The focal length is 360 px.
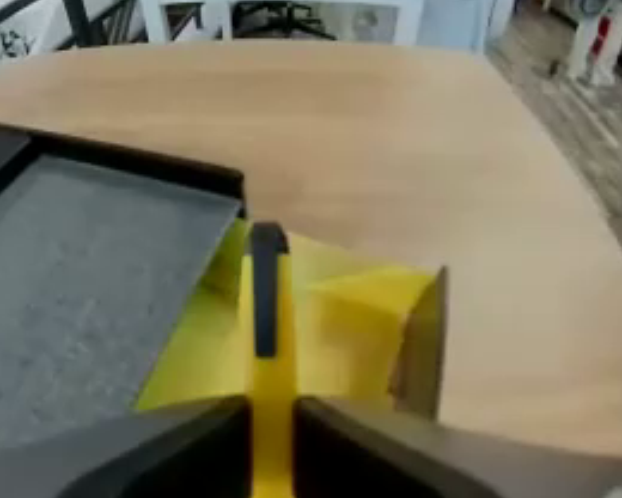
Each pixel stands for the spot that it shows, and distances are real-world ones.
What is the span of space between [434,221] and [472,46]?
124.4 centimetres

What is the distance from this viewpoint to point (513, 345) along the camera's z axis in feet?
0.693

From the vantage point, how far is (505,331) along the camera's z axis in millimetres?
217

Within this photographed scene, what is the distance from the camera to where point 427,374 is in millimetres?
151

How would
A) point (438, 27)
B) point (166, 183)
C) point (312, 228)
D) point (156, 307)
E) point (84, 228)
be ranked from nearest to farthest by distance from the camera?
point (156, 307)
point (84, 228)
point (166, 183)
point (312, 228)
point (438, 27)

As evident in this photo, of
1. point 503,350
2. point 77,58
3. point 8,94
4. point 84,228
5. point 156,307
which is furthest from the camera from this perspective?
point 77,58

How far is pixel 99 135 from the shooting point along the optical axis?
31.3cm

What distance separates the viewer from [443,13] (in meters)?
1.055

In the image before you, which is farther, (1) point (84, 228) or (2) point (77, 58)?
(2) point (77, 58)

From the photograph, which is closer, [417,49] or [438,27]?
[417,49]

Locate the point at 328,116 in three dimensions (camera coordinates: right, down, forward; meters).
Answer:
(0.020, -0.132, 0.346)

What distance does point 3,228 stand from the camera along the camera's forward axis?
14.8 centimetres

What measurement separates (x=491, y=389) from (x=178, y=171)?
0.210m

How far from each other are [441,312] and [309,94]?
0.296 m

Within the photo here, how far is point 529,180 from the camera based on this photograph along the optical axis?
1.003 feet

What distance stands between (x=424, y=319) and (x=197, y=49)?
45.7 cm

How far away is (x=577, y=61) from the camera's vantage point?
2.248m

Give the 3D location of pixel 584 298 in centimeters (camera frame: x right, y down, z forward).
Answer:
(19.8, 3.8, 23.4)

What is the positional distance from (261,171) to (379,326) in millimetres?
158

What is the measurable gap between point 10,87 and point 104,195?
423 millimetres

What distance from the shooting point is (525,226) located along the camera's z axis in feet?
0.892

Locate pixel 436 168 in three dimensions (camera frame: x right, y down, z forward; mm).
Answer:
(110, -68, 306)
